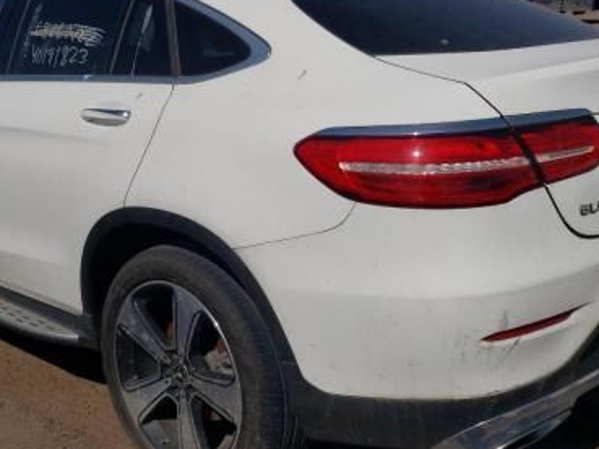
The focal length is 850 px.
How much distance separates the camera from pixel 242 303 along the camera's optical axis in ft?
7.92

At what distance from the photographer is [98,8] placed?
302 centimetres

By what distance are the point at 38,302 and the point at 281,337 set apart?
1.26 meters

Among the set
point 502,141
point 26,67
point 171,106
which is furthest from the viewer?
point 26,67

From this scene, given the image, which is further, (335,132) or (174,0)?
(174,0)

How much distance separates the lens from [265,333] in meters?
2.40

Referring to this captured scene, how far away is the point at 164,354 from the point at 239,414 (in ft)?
1.19

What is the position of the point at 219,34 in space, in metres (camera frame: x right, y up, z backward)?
(-0.25, 0.59, -2.62)

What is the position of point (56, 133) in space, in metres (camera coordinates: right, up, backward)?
(-0.85, 0.32, -2.91)

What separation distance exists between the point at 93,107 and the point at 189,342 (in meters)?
0.85

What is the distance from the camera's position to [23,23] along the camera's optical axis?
3.30m

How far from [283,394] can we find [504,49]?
1.22 meters

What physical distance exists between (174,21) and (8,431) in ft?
5.39

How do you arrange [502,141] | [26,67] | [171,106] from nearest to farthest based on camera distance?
1. [502,141]
2. [171,106]
3. [26,67]

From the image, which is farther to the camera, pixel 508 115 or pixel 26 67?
pixel 26 67

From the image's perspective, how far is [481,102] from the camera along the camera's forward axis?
2177 millimetres

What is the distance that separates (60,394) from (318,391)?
1530 millimetres

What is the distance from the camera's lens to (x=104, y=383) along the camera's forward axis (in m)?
3.57

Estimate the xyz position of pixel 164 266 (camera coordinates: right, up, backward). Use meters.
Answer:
(-0.41, -0.13, -2.58)

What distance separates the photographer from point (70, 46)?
10.0 feet

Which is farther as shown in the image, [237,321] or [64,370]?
[64,370]

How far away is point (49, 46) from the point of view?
124 inches

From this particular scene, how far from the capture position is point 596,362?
245 centimetres
